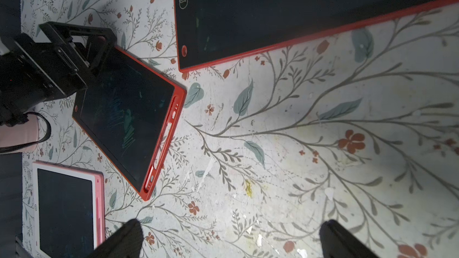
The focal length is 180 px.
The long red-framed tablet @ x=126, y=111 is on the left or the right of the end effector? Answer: Left.
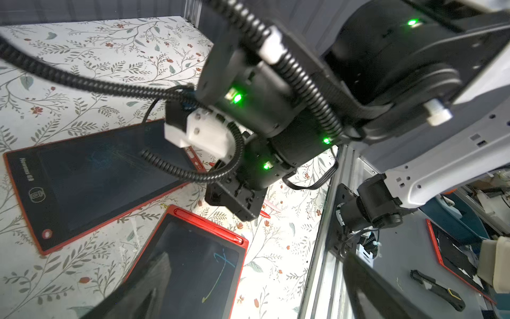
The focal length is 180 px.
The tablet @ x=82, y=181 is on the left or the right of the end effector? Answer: Left.
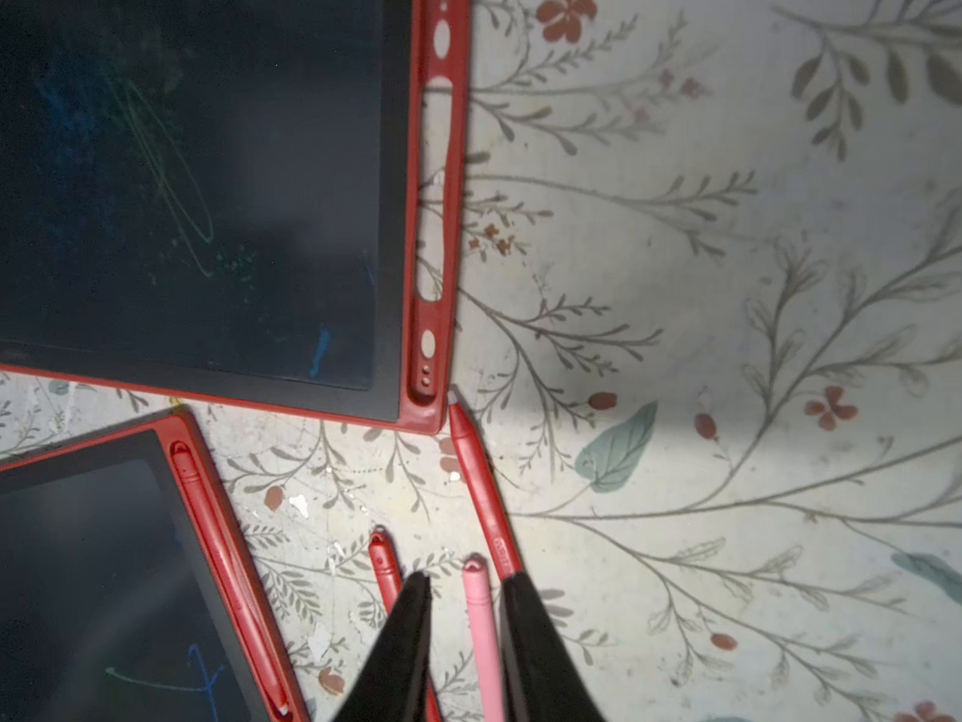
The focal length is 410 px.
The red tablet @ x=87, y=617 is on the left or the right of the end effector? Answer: Left.
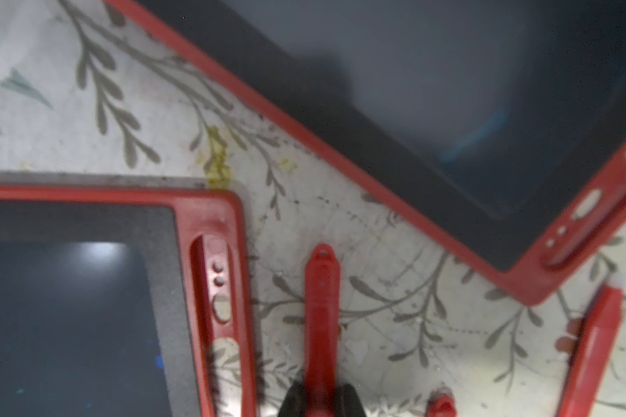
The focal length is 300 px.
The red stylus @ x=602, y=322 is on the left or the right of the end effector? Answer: Right.
